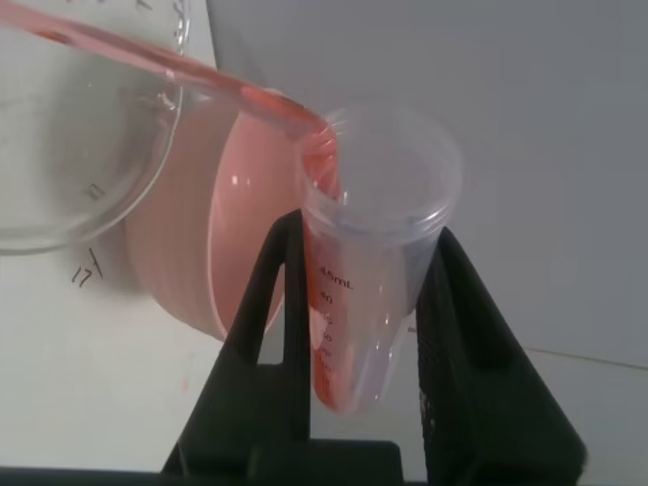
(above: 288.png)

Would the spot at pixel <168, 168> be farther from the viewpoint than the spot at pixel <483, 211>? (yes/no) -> No
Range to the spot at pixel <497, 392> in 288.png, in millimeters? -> From where the picture was taken, the spot at pixel <497, 392> in 288.png is about 74 mm away.
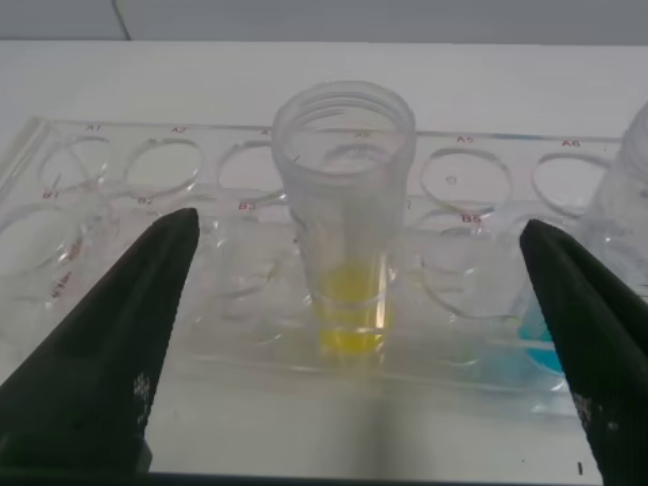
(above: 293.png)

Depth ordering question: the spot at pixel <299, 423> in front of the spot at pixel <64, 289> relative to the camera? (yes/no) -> Yes
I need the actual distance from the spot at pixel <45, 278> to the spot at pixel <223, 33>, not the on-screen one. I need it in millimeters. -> The distance from the spot at pixel <45, 278> to the spot at pixel <223, 33> is 217 mm.
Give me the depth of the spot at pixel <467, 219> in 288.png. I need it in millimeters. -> The spot at pixel <467, 219> in 288.png appears at a camera distance of 355 mm.
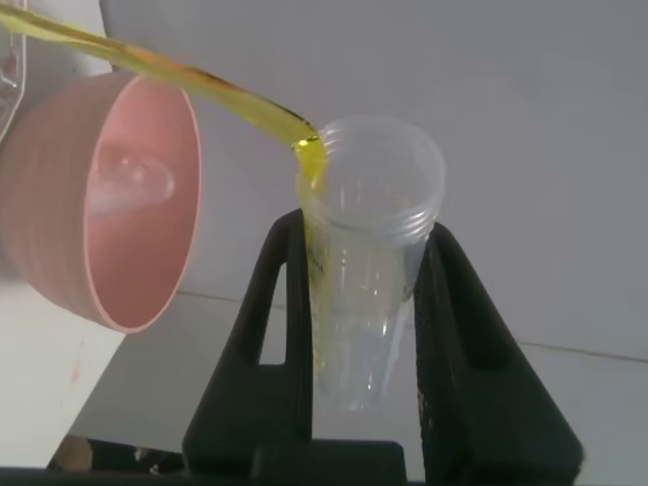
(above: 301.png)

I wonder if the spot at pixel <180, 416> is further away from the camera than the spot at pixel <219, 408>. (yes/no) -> Yes
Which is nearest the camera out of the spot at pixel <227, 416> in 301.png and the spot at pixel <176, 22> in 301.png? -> Of the spot at pixel <227, 416> in 301.png and the spot at pixel <176, 22> in 301.png, the shallower in depth is the spot at pixel <227, 416> in 301.png.
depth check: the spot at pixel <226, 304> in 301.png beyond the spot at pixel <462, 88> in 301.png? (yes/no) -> Yes
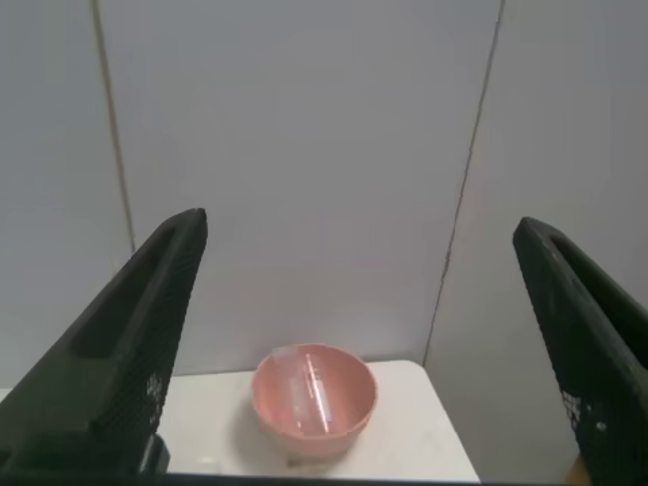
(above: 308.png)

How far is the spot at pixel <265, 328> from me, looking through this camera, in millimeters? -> The camera's distance to the spot at pixel <265, 328> comes out to 594 mm.
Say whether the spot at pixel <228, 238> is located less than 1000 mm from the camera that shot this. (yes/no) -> Yes
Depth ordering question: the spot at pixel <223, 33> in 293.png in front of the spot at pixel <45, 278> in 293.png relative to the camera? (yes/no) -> No
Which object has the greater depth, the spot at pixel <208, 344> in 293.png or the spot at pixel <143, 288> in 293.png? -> Of the spot at pixel <208, 344> in 293.png and the spot at pixel <143, 288> in 293.png, the more distant from the viewpoint is the spot at pixel <208, 344> in 293.png.
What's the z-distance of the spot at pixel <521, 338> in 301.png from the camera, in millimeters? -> Measured from the camera, the spot at pixel <521, 338> in 301.png is 458 mm away.
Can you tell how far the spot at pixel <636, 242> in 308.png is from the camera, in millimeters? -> In camera coordinates, the spot at pixel <636, 242> in 308.png has a depth of 657 mm.
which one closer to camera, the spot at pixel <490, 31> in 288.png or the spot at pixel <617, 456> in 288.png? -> Comparing how far the spot at pixel <490, 31> in 288.png and the spot at pixel <617, 456> in 288.png are from the camera, the nearer is the spot at pixel <490, 31> in 288.png.
